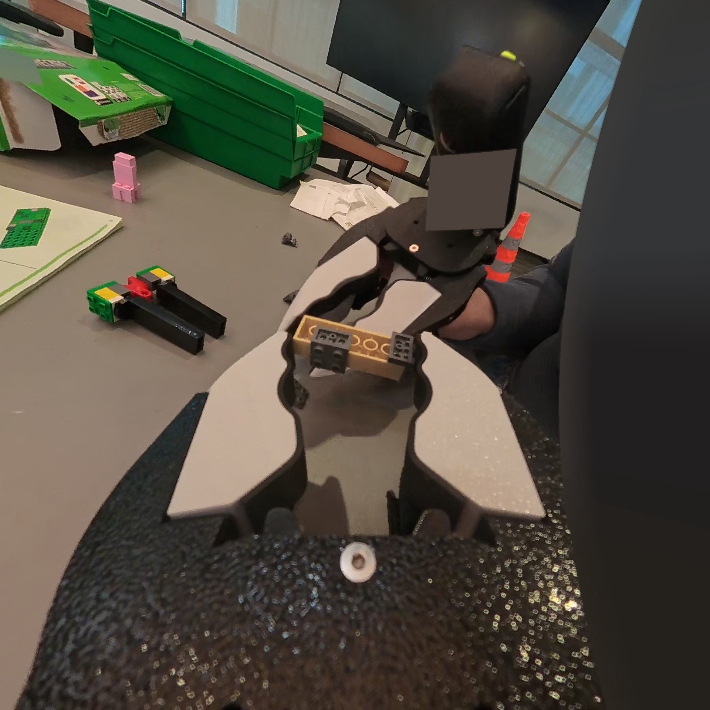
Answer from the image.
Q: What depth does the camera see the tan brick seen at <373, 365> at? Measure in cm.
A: 12.6
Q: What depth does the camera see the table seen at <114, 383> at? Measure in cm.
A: 16.5
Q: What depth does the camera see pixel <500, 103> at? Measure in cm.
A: 12.4
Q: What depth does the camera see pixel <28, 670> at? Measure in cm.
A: 9.1
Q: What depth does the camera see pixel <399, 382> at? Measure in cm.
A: 25.2
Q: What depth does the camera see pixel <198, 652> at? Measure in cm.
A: 4.0
